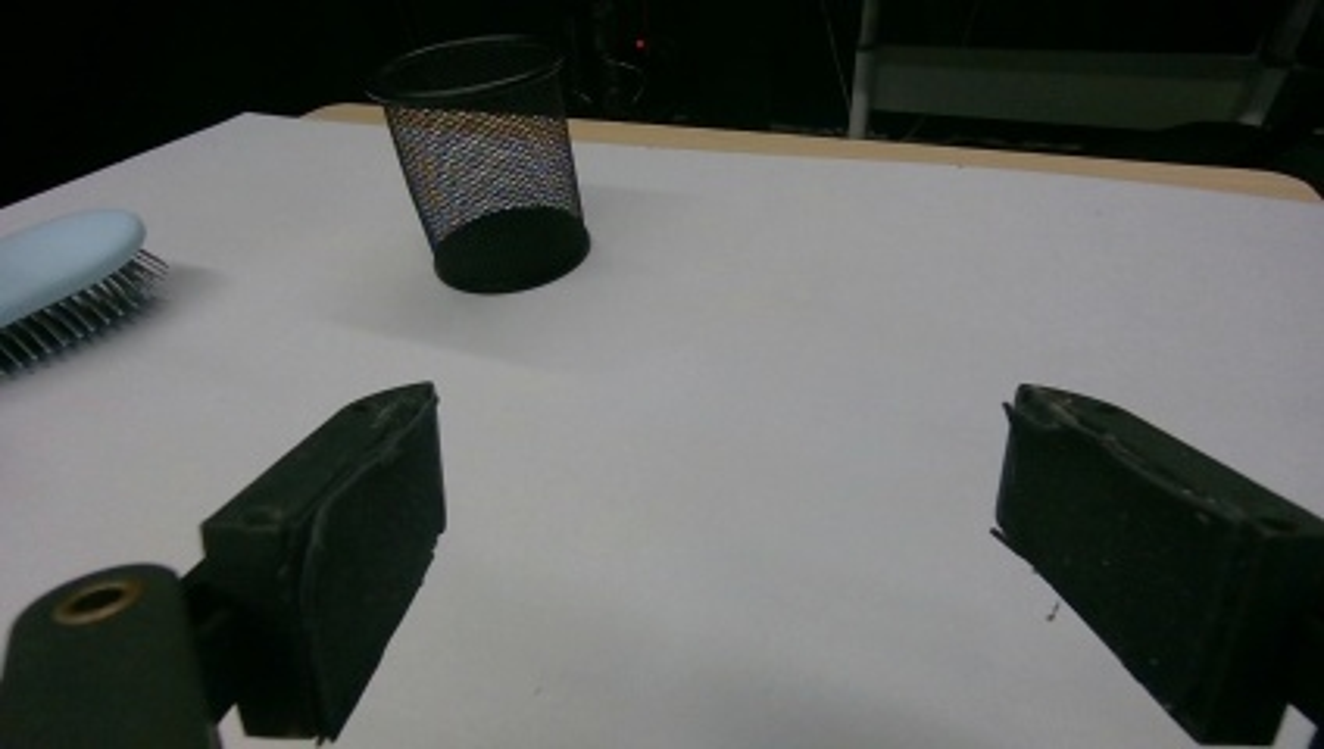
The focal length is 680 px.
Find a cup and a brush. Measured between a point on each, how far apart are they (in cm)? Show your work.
Cup: pixel (466, 92), depth ≈ 27.1 cm
Brush: pixel (79, 273), depth ≈ 30.5 cm
Gap across the image ≈ 19.8 cm
Depth gap = 30.5 - 27.1 = 3.4 cm
Distance = √(gap across the image² + depth gap²) = √(19.8² + 3.4²) = 20.1 cm
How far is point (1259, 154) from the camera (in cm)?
85.3
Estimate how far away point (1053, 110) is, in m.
1.485
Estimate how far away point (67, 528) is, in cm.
23.4
